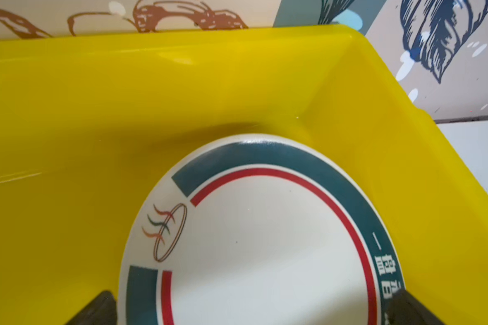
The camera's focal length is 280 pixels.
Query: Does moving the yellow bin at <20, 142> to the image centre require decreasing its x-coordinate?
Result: no
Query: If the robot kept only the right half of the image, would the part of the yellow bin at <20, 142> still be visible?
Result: no
